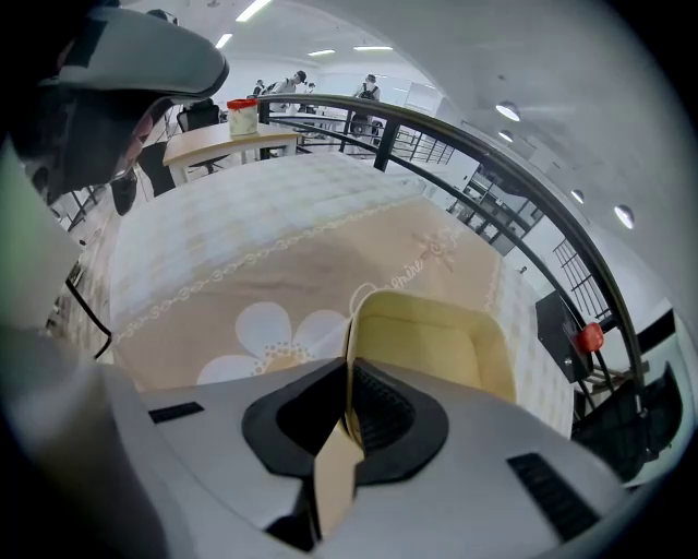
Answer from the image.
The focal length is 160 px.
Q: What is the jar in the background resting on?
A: The jar is on a light wooden table.
Q: Estimate the distance between the camera and the point at (313, 326). (in millimeters) Format: JSON
A: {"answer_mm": 179}
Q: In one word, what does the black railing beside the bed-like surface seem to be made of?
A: Metal
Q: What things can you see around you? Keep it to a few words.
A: Yellow container, patterned cloth, red-lidded jar, black railing, people, ceiling lights
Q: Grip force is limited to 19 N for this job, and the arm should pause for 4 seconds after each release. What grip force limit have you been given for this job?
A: My grip force limit is 19 N.
